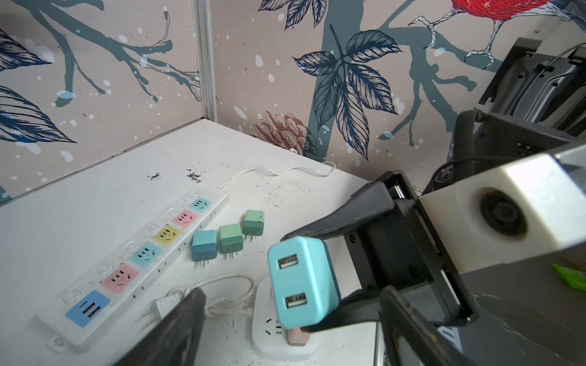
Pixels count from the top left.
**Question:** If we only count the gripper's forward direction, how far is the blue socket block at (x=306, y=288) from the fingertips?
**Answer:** 0.9 centimeters

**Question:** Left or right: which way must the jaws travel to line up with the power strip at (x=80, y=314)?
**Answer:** left

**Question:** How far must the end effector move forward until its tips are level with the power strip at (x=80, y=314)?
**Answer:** 10.4 centimeters

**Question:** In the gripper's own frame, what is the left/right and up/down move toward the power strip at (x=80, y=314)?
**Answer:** 26.9 centimeters left, then 17.6 centimeters down

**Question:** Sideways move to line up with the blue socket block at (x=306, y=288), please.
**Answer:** 0.8 centimeters right

